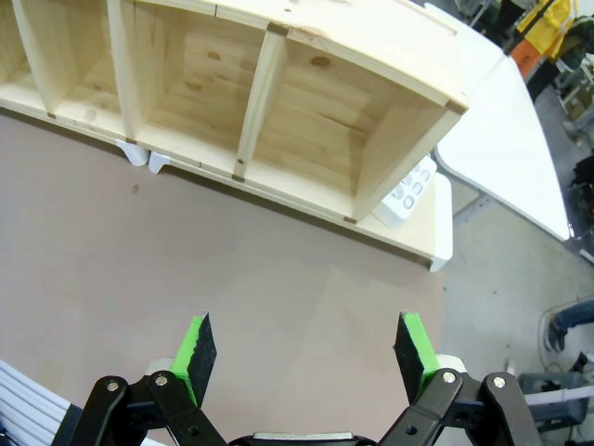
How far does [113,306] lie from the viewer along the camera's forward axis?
436mm

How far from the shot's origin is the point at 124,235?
483 millimetres

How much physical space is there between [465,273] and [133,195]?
5.997 ft

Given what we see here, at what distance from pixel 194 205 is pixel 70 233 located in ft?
0.709

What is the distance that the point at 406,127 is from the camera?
418 millimetres

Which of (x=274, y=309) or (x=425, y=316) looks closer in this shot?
(x=274, y=309)

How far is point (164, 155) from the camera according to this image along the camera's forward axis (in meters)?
0.498

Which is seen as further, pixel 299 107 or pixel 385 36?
pixel 299 107

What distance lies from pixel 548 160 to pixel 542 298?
1.421 metres

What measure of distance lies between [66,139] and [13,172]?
0.124 m

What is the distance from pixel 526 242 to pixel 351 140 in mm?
2214

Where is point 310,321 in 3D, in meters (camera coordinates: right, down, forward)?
(0.021, 0.141, 0.513)

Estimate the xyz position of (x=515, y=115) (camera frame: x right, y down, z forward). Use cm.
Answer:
(86.1, -45.6, 108.0)

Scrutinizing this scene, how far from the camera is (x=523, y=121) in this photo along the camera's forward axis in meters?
1.089

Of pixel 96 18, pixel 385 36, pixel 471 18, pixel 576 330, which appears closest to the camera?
pixel 385 36

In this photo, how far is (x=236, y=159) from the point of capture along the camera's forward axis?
0.511 meters

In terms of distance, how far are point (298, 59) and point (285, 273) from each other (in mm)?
344

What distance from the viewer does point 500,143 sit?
0.934 m

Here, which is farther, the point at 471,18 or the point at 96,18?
the point at 471,18

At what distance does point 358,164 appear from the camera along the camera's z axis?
0.579 m

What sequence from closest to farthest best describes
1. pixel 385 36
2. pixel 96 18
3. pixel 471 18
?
pixel 385 36
pixel 96 18
pixel 471 18

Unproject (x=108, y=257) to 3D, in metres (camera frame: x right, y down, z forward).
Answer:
(-0.290, 0.041, 0.462)

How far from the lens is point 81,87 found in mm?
490
